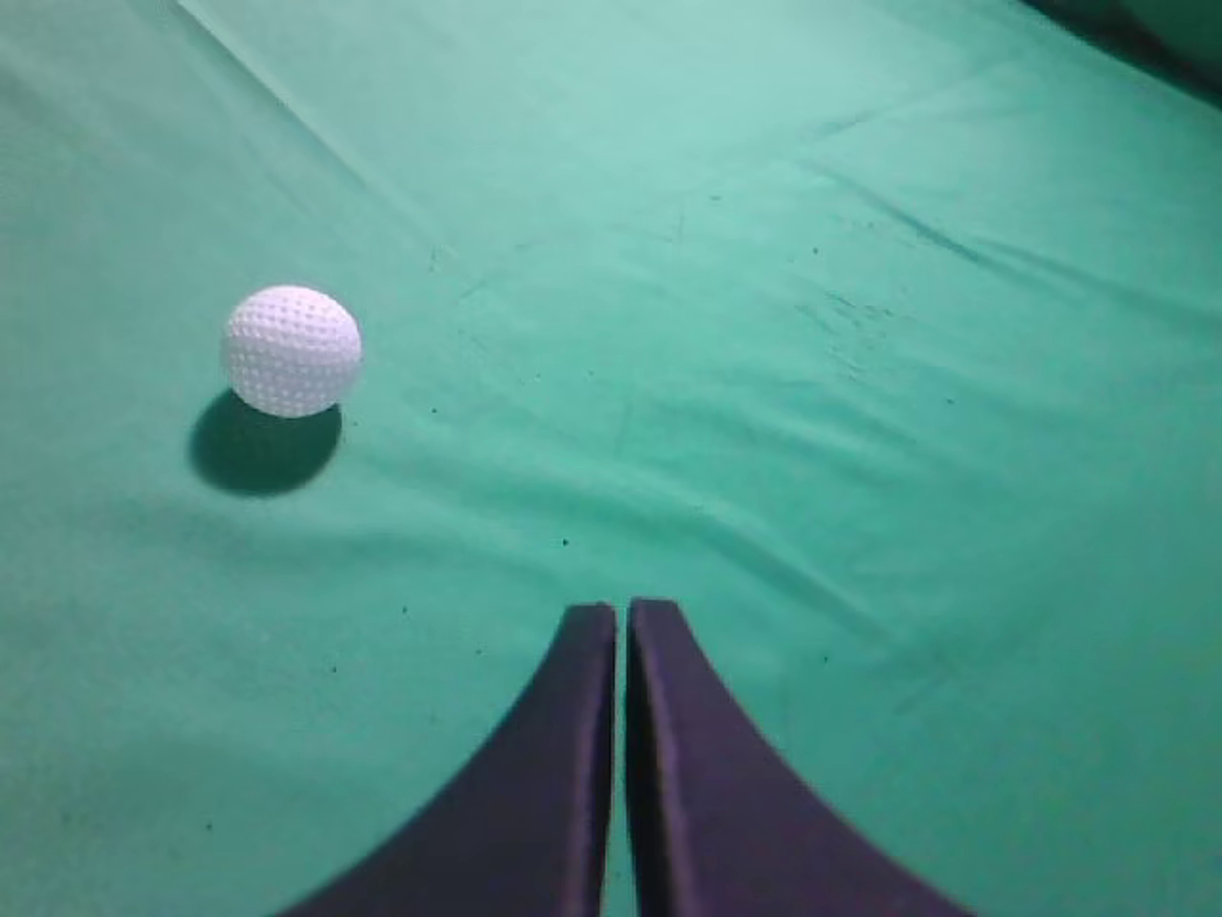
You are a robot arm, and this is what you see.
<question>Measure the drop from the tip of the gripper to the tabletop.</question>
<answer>5.3 inches</answer>
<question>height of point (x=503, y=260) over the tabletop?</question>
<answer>0.0 inches</answer>
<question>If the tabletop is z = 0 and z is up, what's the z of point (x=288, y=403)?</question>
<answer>0.7 inches</answer>
